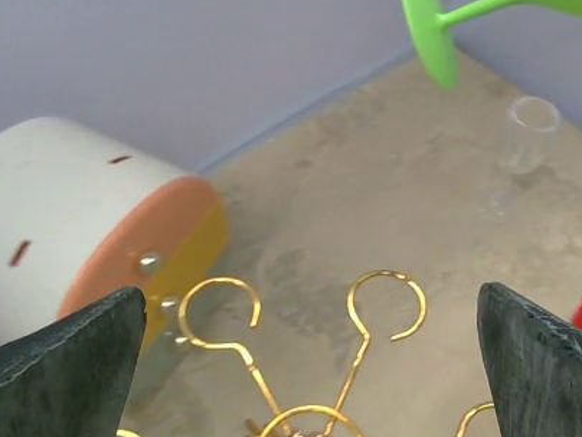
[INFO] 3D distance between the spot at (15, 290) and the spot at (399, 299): 0.431 meters
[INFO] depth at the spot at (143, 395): 0.632 meters
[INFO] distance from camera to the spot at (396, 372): 0.644 meters
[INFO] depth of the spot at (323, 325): 0.680 meters
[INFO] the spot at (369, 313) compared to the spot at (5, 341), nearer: The spot at (5, 341)
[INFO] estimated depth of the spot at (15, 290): 0.451 meters
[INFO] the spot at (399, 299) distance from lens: 0.699 meters
